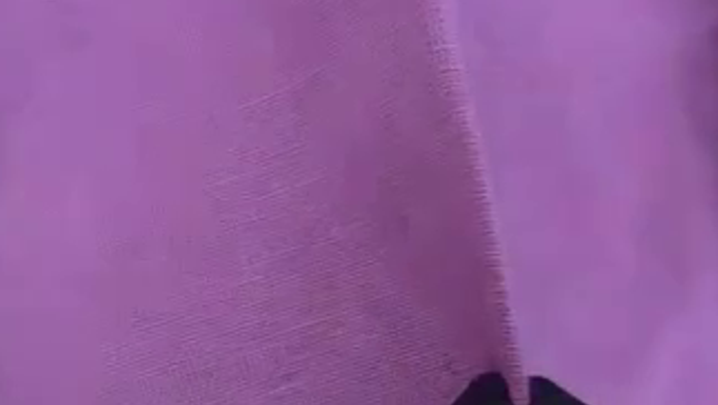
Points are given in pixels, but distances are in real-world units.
the point at <303, 403> to the point at <261, 116> straight line	60 millimetres
depth to the point at <356, 105>	159 millimetres
depth to the point at <607, 21>	177 millimetres
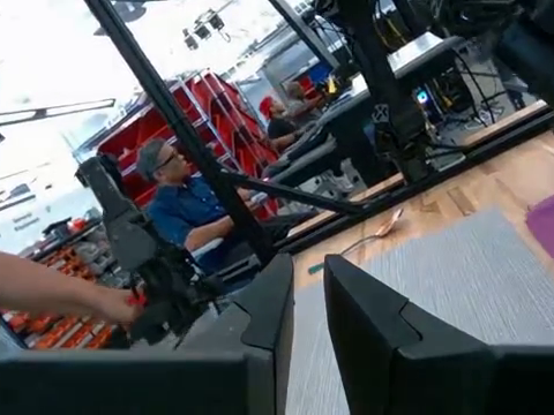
the point at <351, 329> to the point at <416, 52> straight line	1280 millimetres
depth to the point at <351, 329>	81 millimetres
depth to the point at <352, 133>	1185 millimetres
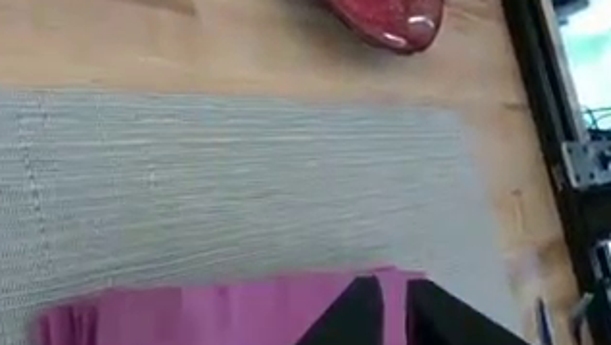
the point at <189, 4> to the point at <74, 222> straight line	138 millimetres
depth to the point at <197, 124>	316 millimetres
depth to the point at <178, 74>	315 millimetres
